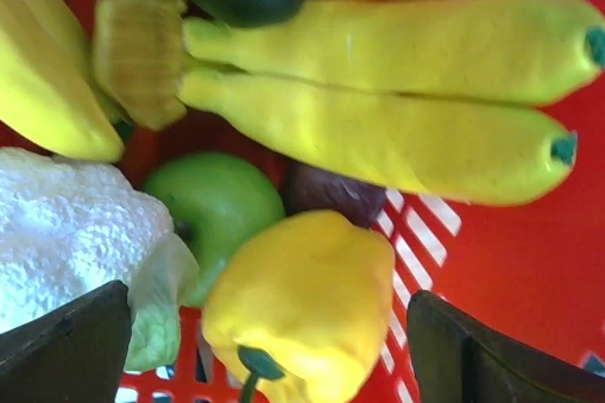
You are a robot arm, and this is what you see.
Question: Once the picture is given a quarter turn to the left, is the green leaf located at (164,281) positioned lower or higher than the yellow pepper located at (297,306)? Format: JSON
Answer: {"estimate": "lower"}

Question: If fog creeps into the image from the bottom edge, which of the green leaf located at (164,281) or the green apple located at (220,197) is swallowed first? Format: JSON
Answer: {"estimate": "the green leaf"}

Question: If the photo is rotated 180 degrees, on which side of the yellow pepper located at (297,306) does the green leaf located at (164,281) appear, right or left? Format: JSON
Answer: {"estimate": "right"}

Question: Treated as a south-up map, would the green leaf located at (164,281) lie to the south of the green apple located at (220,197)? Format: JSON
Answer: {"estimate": "no"}

